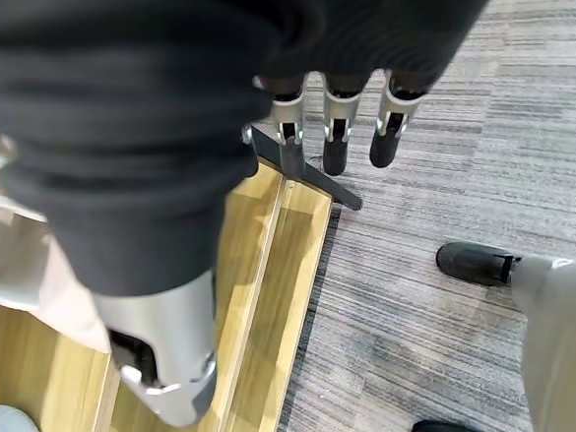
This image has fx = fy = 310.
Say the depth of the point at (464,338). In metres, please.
0.542 metres, roughly.
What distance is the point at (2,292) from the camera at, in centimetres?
Roughly 21.2 centimetres.
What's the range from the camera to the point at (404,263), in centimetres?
It's about 60.4 centimetres away.
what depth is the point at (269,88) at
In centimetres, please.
It's 10.4 centimetres away.
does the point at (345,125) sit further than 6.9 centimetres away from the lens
yes
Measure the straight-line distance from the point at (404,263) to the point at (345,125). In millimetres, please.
Around 499 millimetres, point to point.
